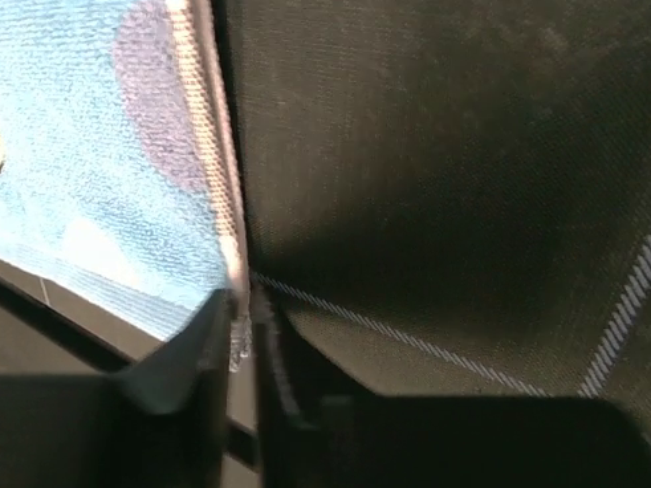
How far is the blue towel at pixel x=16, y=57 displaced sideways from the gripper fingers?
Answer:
About 7.0 centimetres left, I think.
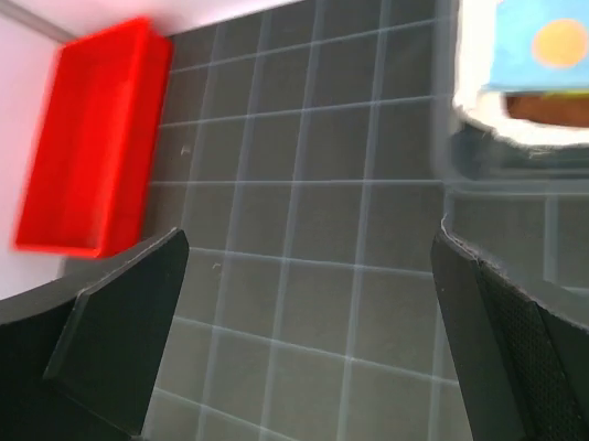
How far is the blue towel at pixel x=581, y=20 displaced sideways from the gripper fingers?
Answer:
About 24.4 centimetres right, I think.
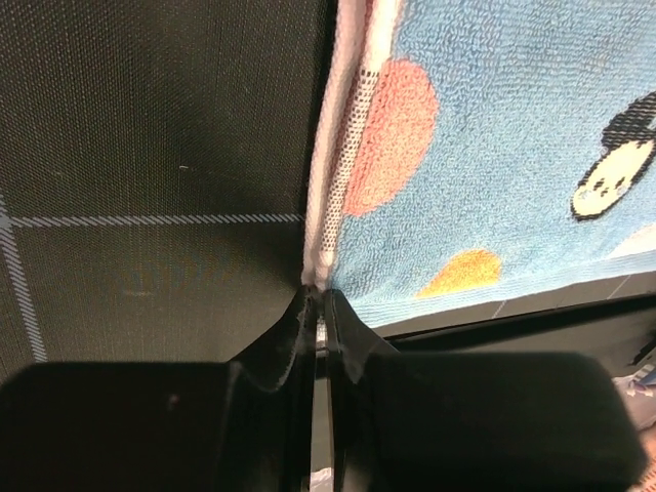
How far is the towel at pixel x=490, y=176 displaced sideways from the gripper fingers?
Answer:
About 5.9 centimetres right, I think.
